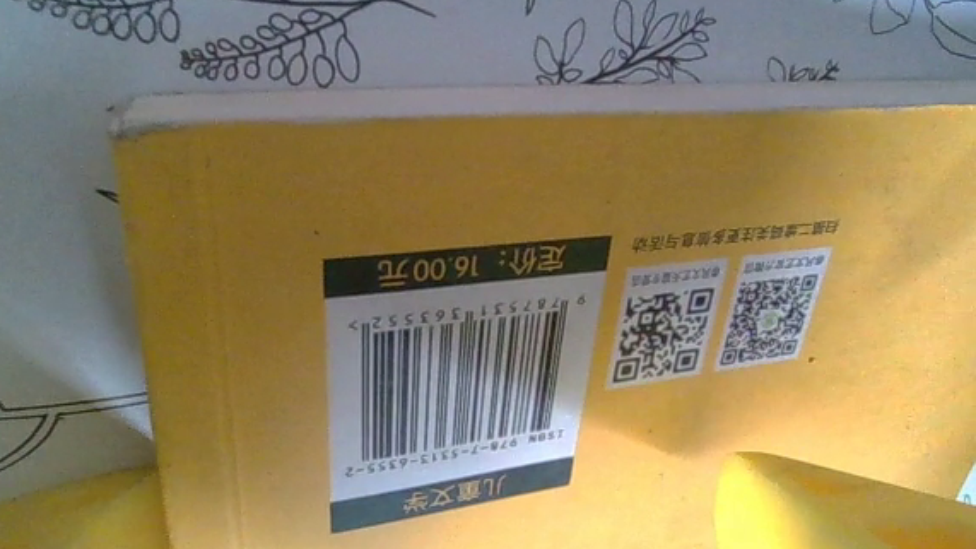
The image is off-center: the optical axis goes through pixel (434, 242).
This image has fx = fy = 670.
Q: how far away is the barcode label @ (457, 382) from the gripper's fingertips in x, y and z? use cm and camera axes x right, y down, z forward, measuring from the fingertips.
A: [0.1, -1.7, -1.3]
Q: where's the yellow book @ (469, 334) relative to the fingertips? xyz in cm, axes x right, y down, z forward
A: [0.2, -2.4, -1.5]
